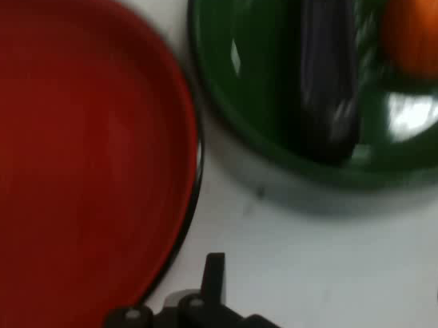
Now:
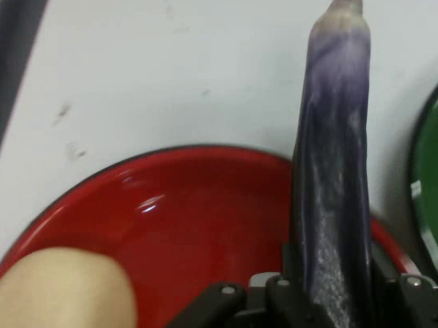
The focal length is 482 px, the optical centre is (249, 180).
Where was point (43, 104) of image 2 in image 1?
out of view
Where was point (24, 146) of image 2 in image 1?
out of view
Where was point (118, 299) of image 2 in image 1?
out of view
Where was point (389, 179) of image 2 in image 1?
[178, 25]
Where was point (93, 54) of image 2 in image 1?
out of view
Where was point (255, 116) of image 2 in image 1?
out of view
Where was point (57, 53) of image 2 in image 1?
out of view
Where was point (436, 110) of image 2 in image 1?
out of view
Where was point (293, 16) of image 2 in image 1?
out of view
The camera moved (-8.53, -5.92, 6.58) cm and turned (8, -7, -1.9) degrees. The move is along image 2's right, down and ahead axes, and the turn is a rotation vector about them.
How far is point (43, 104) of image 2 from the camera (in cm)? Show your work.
Same point in image 1: out of view, so can't triangulate
Estimated depth ≈ 31.4 cm
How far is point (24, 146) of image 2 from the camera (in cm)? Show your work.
Same point in image 1: out of view, so can't triangulate
Estimated depth ≈ 30.7 cm
